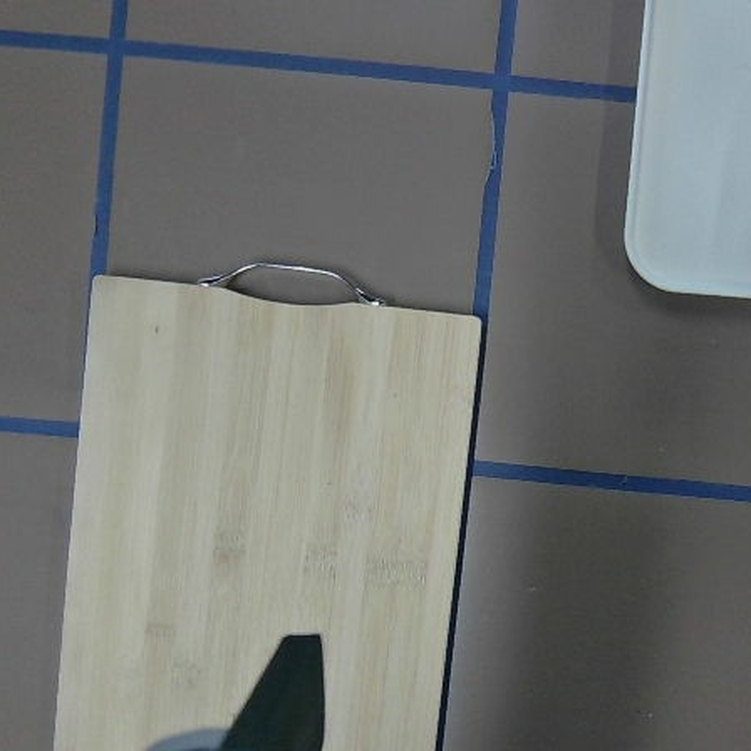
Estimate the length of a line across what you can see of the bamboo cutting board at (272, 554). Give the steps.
Actual span: about 23.7 cm
Edge pixels: (71, 535), (453, 571)
Span in pixels = sqrt((453 - 71)^2 + (571 - 535)^2) = 384 px
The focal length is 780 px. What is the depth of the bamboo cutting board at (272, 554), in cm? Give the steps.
Distance = focal length * actual span / span in pixels = 780 * 23.7 / 384 = 48.1 cm
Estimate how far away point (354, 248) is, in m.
0.481
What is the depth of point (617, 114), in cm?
47.4
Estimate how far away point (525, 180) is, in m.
0.477
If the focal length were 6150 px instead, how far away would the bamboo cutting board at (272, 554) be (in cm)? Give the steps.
Distance = focal length * actual span / span in pixels = 6150 * 23.7 / 384 = 379.6 cm
